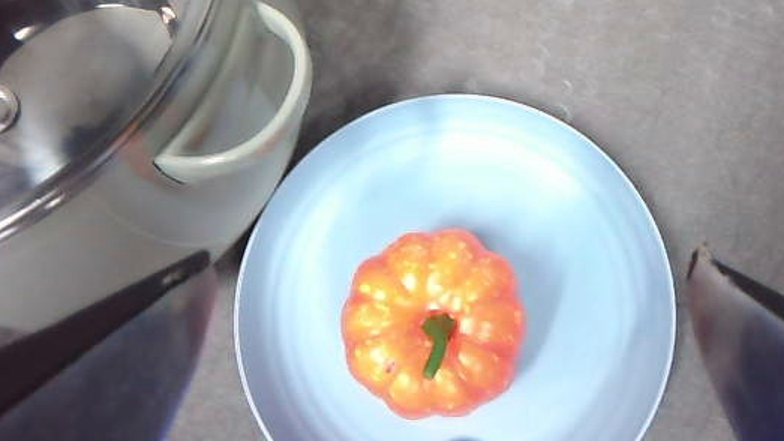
the pumpkin at column 430, row 323 width (real) - 0.076 metres
the plate at column 562, row 203 camera range - 0.344 metres
